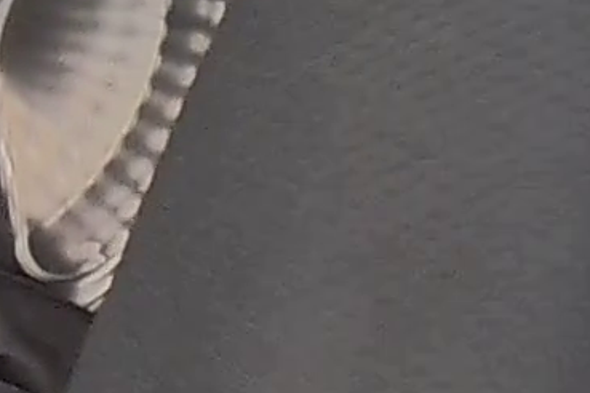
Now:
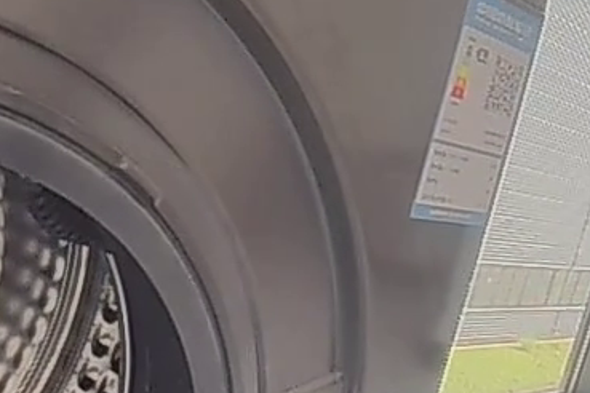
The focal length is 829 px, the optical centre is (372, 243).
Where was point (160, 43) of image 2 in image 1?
out of view
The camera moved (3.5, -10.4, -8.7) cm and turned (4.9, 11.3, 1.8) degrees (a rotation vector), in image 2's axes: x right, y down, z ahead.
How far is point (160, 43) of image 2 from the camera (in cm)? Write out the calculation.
Same point in image 1: out of view, so can't triangulate
Depth: about 27.0 cm
